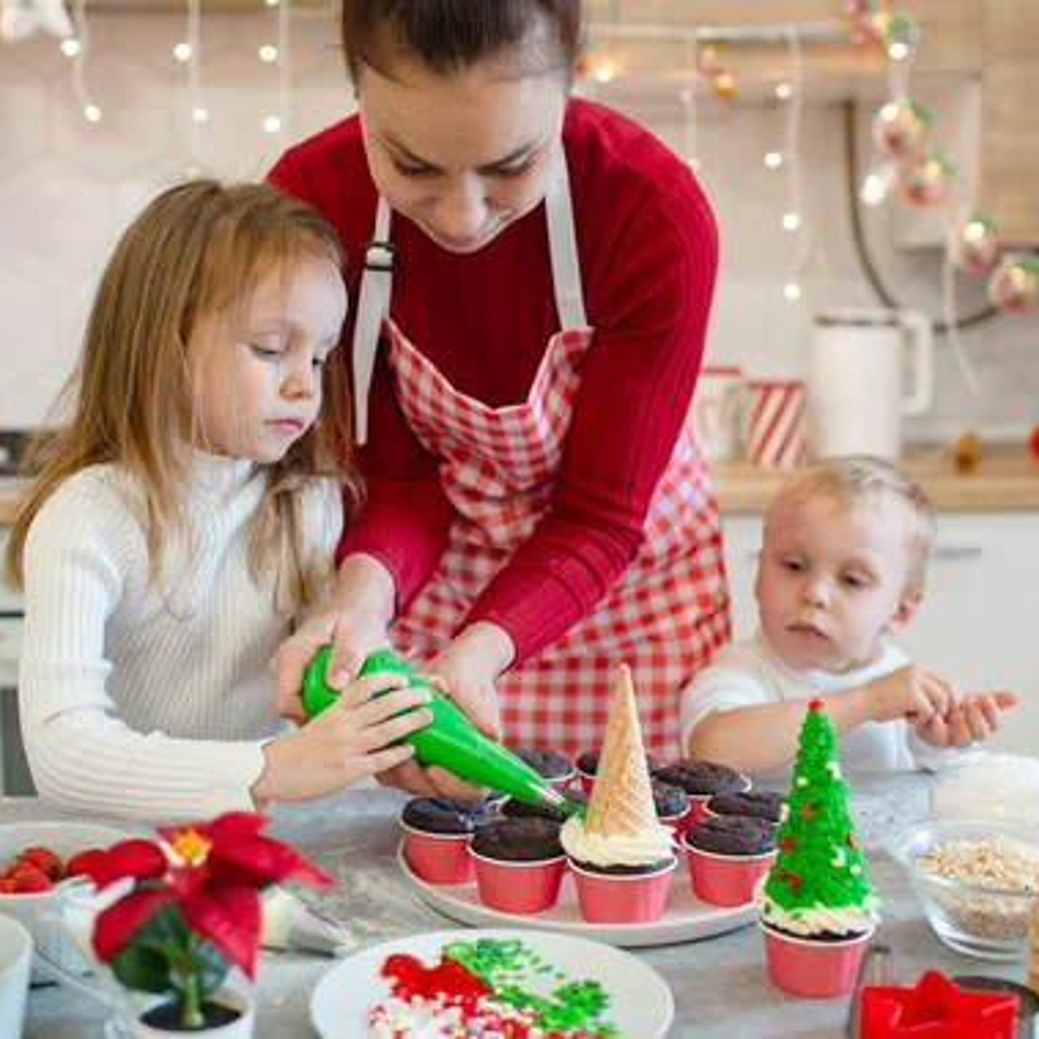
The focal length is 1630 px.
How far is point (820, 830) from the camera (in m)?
0.996
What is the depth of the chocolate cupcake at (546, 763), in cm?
127.5
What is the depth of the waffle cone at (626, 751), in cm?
110.8
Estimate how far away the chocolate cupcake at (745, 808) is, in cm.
118.8
